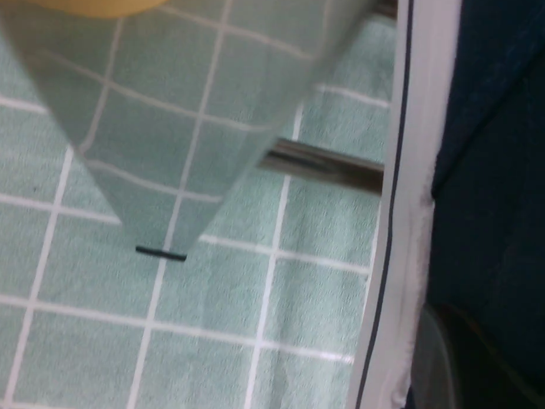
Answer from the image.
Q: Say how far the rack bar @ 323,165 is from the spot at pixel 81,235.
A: About 0.113 m.
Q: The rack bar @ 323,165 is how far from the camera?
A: About 0.250 m.
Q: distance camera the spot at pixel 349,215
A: About 0.250 m.
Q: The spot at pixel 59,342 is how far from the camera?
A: About 0.216 m.
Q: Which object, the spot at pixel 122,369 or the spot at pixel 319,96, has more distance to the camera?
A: The spot at pixel 319,96.
